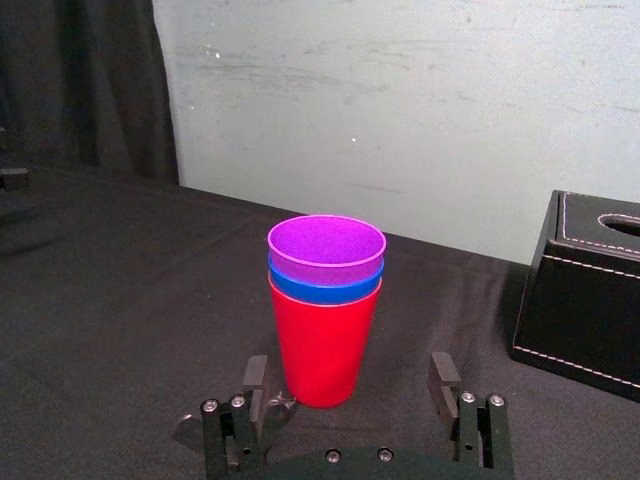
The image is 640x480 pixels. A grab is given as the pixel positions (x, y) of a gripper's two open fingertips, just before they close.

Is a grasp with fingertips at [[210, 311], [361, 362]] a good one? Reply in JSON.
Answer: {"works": false, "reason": "misses"}

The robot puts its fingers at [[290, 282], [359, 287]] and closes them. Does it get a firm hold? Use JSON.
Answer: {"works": false, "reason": "too_narrow"}

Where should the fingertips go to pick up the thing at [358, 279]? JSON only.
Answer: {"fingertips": [[250, 281], [399, 288]]}

